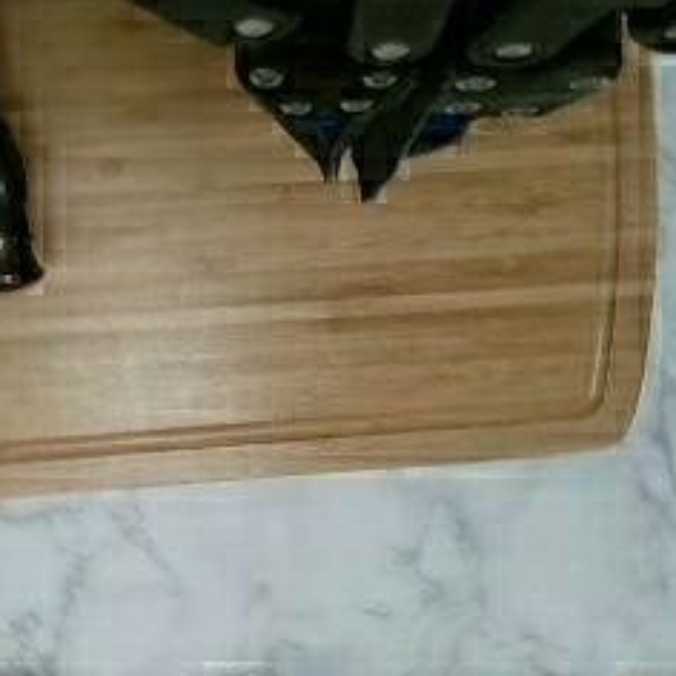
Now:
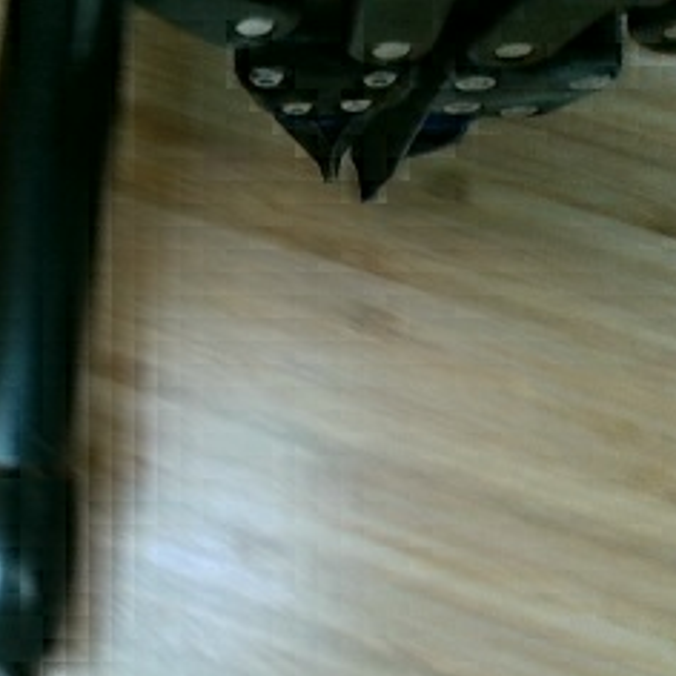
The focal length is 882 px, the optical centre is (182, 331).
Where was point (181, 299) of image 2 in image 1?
[26, 48]
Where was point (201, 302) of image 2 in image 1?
[37, 45]
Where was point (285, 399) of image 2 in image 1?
[102, 82]
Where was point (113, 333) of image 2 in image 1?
out of view
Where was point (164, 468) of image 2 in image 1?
[54, 143]
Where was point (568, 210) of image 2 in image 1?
out of view
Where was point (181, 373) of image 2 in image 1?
[42, 89]
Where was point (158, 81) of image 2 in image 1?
out of view
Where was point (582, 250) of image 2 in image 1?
out of view
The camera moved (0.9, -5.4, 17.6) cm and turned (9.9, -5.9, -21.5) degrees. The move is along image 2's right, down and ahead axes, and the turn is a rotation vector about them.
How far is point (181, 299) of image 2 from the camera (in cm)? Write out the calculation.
Match in image 1: (26, 48)
Lens distortion: small
Corrected for the turn = (26, 48) rotated by (-9.9, 5.9, 21.5) degrees = (202, 188)
Disparity in y = 188 - 299 = -111 px
Pixels from centre = 188 - 331 = -143 px
Depth = (focal length · move down - pixels from centre · move ahead) / disparity = (882 · (-5.4) - (-143) · 17.6) / (-111) = (-4762.8 - (-2516.8)) / (-111) = -2246 / (-111) = 20.2 cm
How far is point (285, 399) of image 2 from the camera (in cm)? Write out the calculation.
Match in image 1: (102, 82)
Lens distortion: small
Corrected for the turn = (102, 82) rotated by (-9.9, 5.9, 21.5) degrees = (258, 242)
Disparity in y = 242 - 399 = -157 px
Pixels from centre = 242 - 331 = -89 px
Depth = (focal length · move down - pixels from centre · move ahead) / disparity = (882 · (-5.4) - (-89) · 17.6) / (-157) = (-4762.8 - (-1566.4)) / (-157) = -3196.4 / (-157) = 20.4 cm
